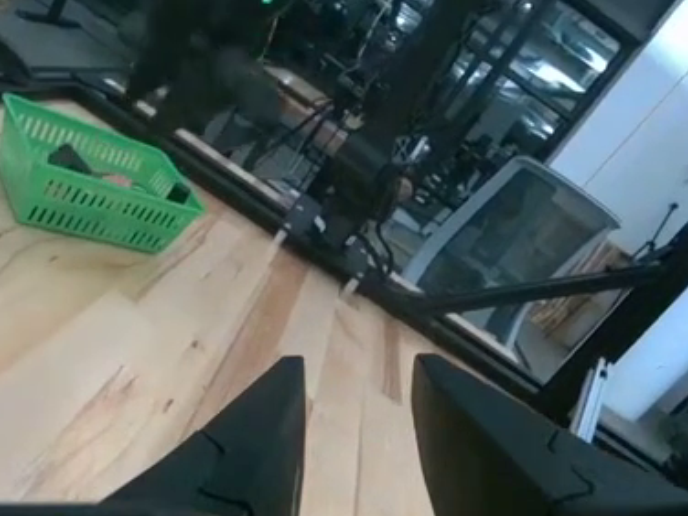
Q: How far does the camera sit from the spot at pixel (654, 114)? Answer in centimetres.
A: about 460.1 cm
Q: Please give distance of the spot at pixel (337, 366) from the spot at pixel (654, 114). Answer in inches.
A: about 190.2 in
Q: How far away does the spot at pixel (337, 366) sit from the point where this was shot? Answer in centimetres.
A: about 54.6 cm
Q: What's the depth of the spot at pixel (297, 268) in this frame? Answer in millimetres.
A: about 696 mm
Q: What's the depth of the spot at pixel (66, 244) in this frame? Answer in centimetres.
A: about 43.7 cm
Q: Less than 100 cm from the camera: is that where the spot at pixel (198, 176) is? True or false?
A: true
